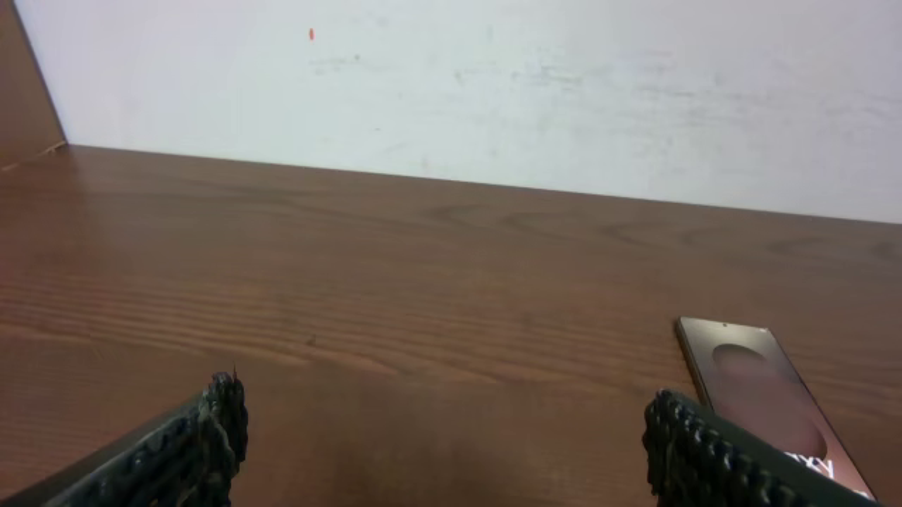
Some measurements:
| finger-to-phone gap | 0.32 meters |
